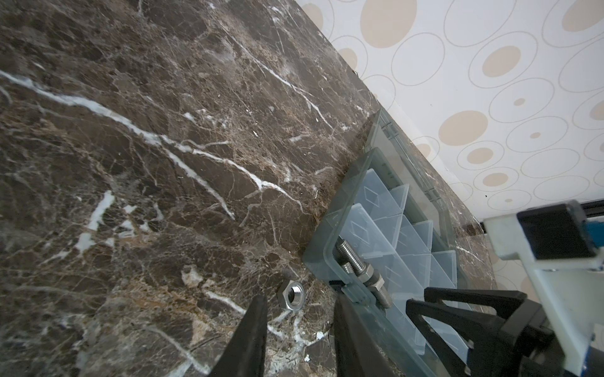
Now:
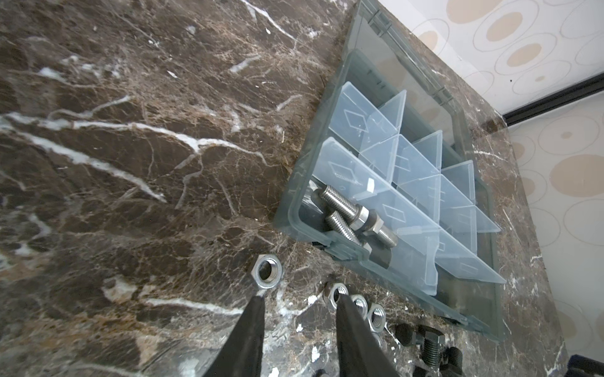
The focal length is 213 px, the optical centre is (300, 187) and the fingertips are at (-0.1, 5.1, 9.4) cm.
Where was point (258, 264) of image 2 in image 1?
[288, 287]
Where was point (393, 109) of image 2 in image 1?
[398, 195]
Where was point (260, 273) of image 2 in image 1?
[288, 296]
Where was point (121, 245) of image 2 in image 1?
[201, 242]
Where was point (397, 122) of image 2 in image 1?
[401, 205]
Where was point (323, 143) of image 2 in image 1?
[352, 206]
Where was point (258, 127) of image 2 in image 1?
[301, 183]
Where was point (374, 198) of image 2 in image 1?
[380, 259]
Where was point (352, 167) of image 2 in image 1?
[368, 230]
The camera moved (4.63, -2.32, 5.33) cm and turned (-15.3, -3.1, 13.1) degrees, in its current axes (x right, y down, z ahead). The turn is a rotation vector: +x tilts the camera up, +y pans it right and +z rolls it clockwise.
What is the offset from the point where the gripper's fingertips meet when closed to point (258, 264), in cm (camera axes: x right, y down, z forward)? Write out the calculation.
In image 1: (288, 287)
Lens distortion: small
Corrected for the turn = (288, 287) rotated by (15.3, 3.1, -13.1) degrees = (315, 223)
Parallax in x = 315 - 258 = 57 px
Pixels from centre = 315 - 300 = 15 px
Depth = (focal length * move right - pixels from centre * move ahead) / parallax = (213 * 4.63 - 15 * 5.33) / 57 = (986.19 - 79.95) / 57 = 906.24 / 57 = 15.9 cm
Right of the camera ≈ -3.1 cm
Down from the camera ≈ 5.3 cm
From the fingertips = (right, down, depth) - fingertips = (-3.1, 5.3, 15.9) - (-0.1, 5.1, 9.4) = (-3.0, 0.2, 6.5) cm
Would the fingertips close on that exact spot? no
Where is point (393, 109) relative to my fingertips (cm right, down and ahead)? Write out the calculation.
In image 1: (398, 195)
Lens distortion: small
Corrected for the turn = (398, 195) rotated by (15.3, 3.1, -13.1) degrees = (409, 111)
Parallax in x = 409 - 393 = 16 px
Pixels from centre = 409 - 300 = 109 px
Depth = (focal length * move right - pixels from centre * move ahead) / parallax = (213 * 4.63 - 109 * 5.33) / 16 = (986.19 - 580.97) / 16 = 405.22 / 16 = 25.3 cm
Right of the camera ≈ 11.1 cm
Down from the camera ≈ -8.8 cm
From the fingertips = (right, down, depth) - fingertips = (11.1, -8.8, 25.3) - (-0.1, 5.1, 9.4) = (11.2, -13.9, 15.9) cm
Would the fingertips close on that exact spot? no
